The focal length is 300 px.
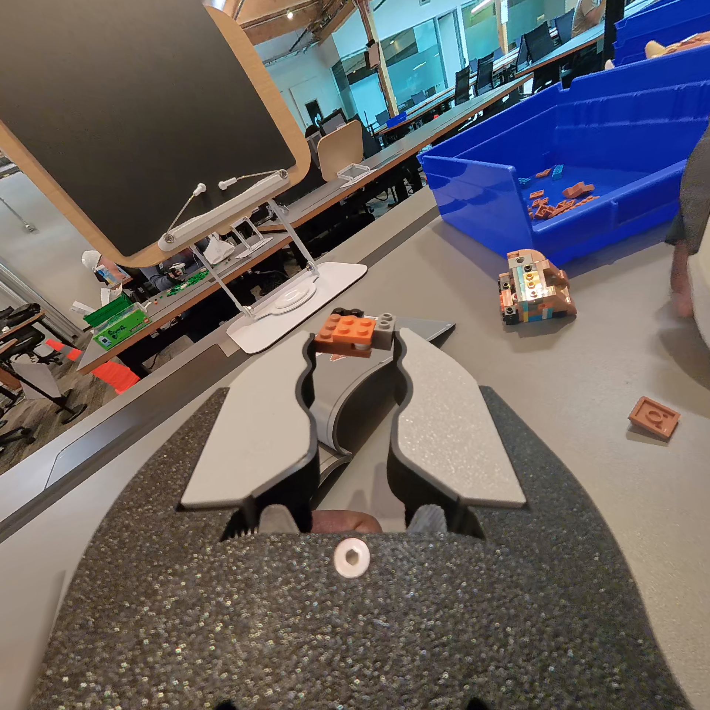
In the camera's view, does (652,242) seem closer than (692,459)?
No

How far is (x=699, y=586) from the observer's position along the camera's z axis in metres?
0.110

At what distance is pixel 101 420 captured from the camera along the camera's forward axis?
448mm

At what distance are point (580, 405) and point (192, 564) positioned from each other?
8.08 inches

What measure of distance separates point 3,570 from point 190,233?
0.404 m

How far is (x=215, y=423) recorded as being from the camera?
0.263 ft

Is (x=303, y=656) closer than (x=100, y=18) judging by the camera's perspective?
Yes

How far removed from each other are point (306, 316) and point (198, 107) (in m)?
0.320

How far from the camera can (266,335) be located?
16.91 inches

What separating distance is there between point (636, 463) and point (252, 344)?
40.5 centimetres

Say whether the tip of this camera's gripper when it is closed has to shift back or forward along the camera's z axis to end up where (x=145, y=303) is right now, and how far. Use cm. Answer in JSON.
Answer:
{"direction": "forward", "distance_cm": 173.2}

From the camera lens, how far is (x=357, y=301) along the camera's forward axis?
0.404 metres

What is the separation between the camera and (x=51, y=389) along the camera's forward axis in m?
3.045

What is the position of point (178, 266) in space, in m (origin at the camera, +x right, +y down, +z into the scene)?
(-1.196, -0.596, 2.014)

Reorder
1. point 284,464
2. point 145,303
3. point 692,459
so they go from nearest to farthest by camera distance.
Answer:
1. point 284,464
2. point 692,459
3. point 145,303

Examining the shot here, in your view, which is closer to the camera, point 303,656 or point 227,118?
point 303,656

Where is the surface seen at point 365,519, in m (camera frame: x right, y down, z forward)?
(0.006, 0.096, 0.175)

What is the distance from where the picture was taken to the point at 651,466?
0.467ft

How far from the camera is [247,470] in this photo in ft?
0.224

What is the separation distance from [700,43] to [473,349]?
42.7cm

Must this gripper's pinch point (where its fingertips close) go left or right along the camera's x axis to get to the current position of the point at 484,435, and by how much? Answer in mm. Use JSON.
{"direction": "right", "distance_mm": 34}

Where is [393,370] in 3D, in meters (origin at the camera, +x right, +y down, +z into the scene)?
(0.034, 0.014, 0.268)

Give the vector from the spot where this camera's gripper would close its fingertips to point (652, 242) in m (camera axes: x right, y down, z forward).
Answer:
(0.256, -0.087, 0.112)

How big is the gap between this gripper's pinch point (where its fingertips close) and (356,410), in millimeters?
119

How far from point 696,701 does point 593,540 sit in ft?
0.341

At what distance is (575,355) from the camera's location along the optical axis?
8.04 inches

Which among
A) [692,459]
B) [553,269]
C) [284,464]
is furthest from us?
[553,269]
